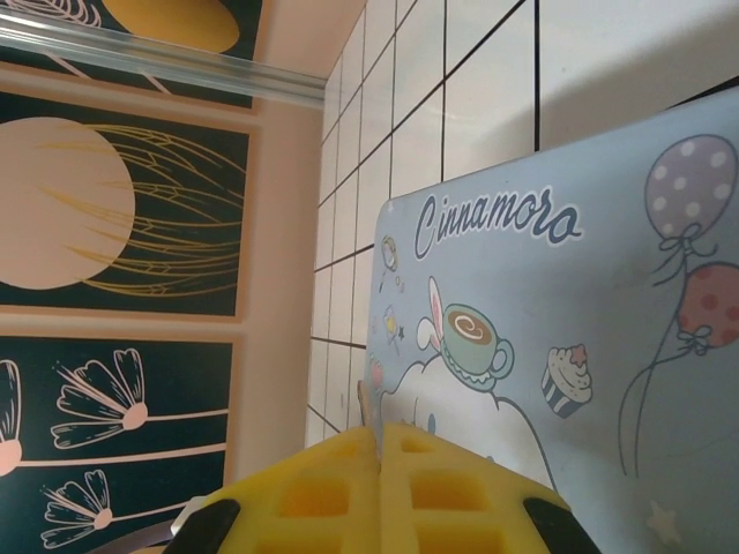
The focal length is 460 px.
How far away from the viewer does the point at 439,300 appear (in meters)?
0.158

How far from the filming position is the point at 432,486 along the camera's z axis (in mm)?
71

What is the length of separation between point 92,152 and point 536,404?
767 mm

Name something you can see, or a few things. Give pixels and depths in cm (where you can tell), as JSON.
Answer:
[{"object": "tin lid", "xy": [577, 346], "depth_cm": 10.7}, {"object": "key", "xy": [364, 397]}]

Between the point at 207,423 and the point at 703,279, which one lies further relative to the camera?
the point at 207,423

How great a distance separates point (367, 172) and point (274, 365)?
39.0 centimetres

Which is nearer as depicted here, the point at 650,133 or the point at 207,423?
the point at 650,133

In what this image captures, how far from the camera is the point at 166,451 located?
2.251ft

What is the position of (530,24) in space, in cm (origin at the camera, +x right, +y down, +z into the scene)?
(8.5, -13.5, 23.8)

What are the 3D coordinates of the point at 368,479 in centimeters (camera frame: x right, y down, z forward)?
(0.0, 3.0, 6.9)

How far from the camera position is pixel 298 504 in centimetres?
7.2

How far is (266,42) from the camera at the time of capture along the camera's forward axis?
2.240 feet

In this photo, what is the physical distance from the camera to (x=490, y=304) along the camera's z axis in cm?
13.4

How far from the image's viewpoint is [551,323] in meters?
0.114

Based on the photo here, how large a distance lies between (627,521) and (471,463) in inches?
1.81

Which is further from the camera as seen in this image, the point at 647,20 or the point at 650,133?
the point at 647,20

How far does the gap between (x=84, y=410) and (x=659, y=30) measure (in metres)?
0.768

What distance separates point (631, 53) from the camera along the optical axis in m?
0.177
